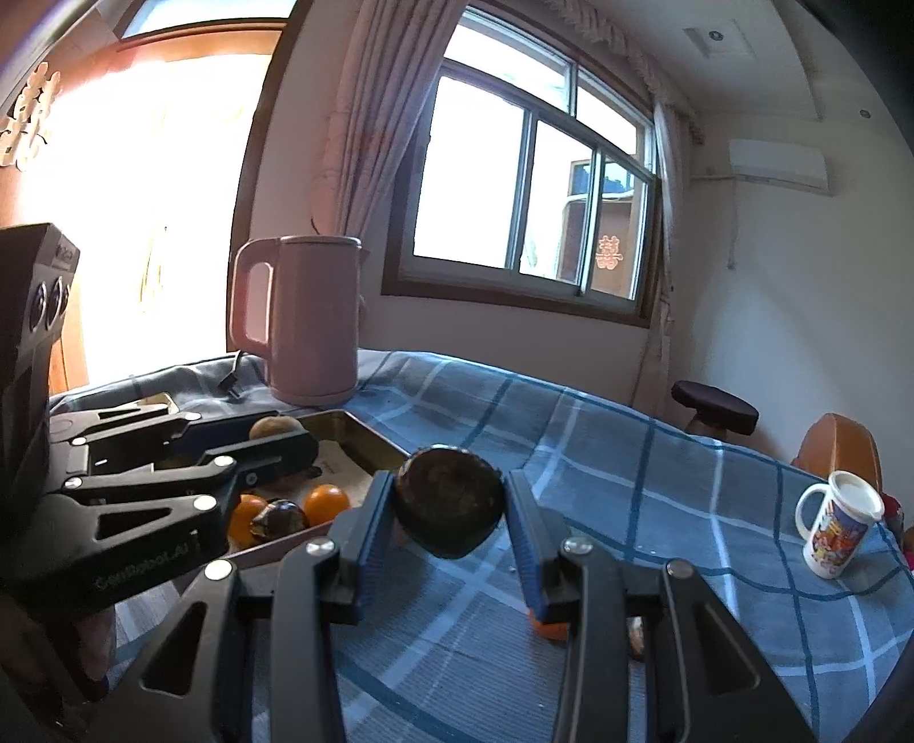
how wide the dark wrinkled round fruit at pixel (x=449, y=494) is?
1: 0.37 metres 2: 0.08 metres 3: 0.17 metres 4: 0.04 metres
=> 4: 0.04 metres
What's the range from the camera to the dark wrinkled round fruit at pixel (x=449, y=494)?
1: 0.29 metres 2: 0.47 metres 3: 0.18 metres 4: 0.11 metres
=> 4: 0.11 metres
